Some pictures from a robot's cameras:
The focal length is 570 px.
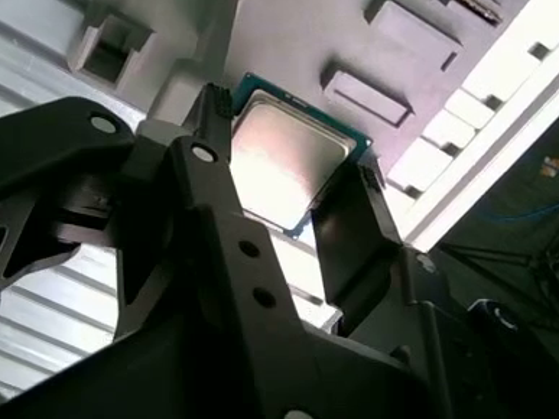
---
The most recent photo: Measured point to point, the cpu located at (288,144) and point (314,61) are 21.4 centimeters apart.
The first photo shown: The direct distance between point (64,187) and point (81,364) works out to 4.1 centimeters.
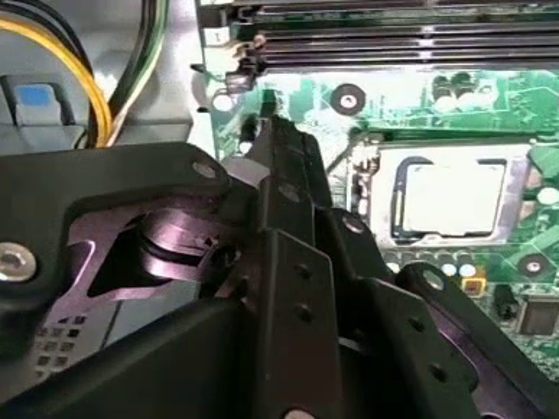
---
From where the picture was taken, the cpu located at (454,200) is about 21.4 centimeters away.
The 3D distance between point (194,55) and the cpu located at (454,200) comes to 10.8 centimeters.
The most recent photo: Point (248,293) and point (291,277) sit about 0.8 centimeters from each other.
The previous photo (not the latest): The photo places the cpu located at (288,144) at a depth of 14.5 centimeters.
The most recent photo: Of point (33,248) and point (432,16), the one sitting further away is point (432,16).
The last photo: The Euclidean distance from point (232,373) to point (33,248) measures 3.1 centimeters.
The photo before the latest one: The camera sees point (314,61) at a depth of 34.6 centimeters.
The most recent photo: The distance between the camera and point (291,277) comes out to 9.1 centimeters.
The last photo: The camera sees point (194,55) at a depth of 20.2 centimeters.
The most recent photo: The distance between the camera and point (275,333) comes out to 7.7 centimeters.
